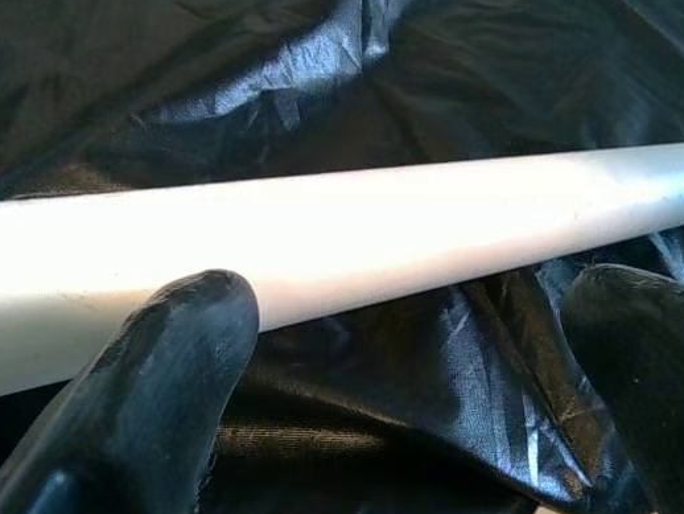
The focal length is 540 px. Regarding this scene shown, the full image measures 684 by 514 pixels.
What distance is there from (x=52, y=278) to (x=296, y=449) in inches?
2.45

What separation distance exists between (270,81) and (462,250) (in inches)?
3.61

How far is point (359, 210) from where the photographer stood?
0.13 metres

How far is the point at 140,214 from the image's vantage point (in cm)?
11.4

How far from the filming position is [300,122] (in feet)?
0.57

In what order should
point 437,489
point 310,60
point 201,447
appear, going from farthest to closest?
point 310,60
point 437,489
point 201,447

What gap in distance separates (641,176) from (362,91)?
0.10 meters

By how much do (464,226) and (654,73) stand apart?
184 mm

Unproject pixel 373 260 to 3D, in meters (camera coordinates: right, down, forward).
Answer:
(0.008, 0.001, 0.128)

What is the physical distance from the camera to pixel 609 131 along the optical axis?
0.702 feet

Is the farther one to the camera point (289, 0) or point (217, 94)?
point (289, 0)

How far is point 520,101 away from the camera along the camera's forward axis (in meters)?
0.21

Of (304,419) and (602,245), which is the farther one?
(602,245)

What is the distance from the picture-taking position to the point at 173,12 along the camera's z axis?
19.0 cm

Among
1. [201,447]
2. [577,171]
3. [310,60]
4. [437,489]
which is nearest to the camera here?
[201,447]

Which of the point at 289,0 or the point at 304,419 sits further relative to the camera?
the point at 289,0

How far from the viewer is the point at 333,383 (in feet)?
0.42

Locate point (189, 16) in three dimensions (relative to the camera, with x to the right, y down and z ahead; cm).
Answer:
(-5.3, -8.4, 19.1)

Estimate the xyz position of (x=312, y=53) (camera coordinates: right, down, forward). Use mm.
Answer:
(-10, -73, 195)

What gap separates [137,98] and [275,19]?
0.07 metres

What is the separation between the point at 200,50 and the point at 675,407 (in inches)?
6.69

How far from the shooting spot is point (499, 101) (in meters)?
0.21

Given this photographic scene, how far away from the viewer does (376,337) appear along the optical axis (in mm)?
140
